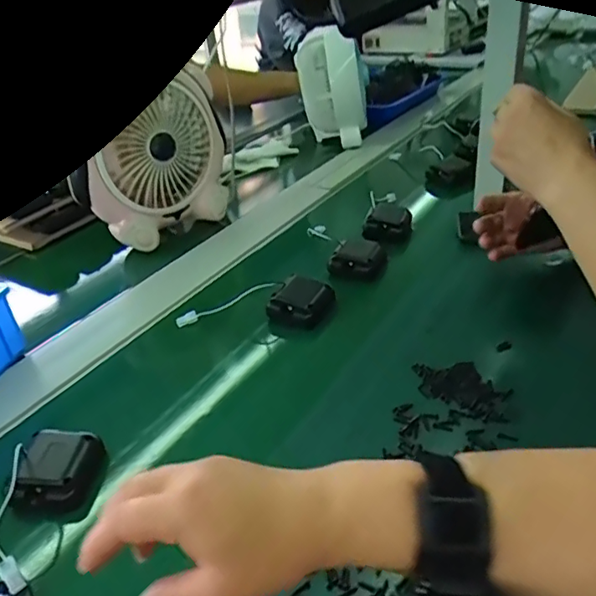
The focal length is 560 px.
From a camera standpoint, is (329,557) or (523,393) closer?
(329,557)

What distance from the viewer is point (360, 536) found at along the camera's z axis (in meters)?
0.272

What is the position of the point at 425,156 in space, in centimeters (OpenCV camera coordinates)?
(24.5, -27.1, 107.1)

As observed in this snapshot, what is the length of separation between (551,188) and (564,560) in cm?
30.7

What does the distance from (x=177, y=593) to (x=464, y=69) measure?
1.876m

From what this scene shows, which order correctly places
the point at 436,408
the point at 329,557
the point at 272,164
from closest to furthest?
the point at 329,557 → the point at 436,408 → the point at 272,164

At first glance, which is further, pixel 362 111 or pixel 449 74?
pixel 449 74

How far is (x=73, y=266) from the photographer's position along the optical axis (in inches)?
34.87

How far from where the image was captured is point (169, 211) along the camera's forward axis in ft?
2.847

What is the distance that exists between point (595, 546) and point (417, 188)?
2.867ft

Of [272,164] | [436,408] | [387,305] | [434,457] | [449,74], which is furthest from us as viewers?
[449,74]

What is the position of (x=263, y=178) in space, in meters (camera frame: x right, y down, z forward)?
(-0.070, -0.242, 1.131)

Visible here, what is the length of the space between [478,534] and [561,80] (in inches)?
83.20

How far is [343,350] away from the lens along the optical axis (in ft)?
2.695

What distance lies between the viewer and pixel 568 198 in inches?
17.80

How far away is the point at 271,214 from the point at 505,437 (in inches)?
22.79

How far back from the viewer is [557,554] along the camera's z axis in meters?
0.261

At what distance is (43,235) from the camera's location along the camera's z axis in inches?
34.90

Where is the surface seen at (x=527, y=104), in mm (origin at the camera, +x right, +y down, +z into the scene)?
(200, -169, 486)

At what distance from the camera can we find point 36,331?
0.851 meters

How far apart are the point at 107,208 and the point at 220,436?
0.415 meters

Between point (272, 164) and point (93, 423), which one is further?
point (272, 164)

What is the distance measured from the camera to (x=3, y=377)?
627 millimetres
